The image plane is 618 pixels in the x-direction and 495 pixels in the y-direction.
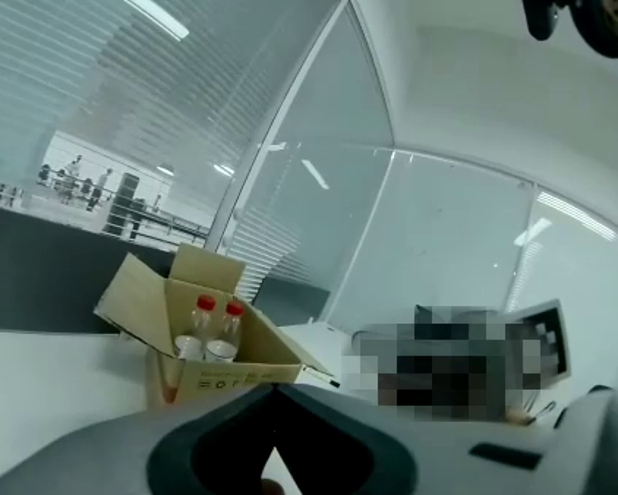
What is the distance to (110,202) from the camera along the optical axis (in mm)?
383

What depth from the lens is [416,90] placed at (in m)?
1.584

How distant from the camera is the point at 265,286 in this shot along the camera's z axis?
2.895ft

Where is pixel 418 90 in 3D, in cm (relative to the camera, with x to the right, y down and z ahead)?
(91.2, -127.8, 157.9)

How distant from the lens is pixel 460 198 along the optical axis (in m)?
1.609

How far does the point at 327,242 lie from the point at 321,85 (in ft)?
2.649

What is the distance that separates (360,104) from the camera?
1.188 meters

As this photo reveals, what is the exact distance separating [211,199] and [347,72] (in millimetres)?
961

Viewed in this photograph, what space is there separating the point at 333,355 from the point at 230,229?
0.810 m

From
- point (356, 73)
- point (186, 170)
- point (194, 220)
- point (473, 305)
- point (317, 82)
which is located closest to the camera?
point (186, 170)

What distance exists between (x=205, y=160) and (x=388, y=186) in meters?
1.646

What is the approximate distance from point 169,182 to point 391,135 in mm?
1847

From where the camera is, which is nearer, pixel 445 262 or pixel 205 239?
pixel 205 239

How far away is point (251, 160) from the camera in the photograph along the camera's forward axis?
67.3cm

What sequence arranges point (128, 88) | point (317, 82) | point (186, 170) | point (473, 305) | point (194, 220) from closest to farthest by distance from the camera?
point (128, 88), point (186, 170), point (194, 220), point (317, 82), point (473, 305)

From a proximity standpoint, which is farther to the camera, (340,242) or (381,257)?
(381,257)

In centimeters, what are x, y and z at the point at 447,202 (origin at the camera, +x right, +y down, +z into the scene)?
(108.6, -36.2, 164.5)

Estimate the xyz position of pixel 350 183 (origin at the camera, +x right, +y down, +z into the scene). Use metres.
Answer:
(0.258, -0.389, 1.354)

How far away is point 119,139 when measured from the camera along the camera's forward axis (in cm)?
36.2

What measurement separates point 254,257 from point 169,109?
55.9cm

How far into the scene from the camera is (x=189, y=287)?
1.497 ft

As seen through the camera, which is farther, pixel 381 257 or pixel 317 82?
pixel 381 257

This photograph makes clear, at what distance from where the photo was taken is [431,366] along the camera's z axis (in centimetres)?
15.9
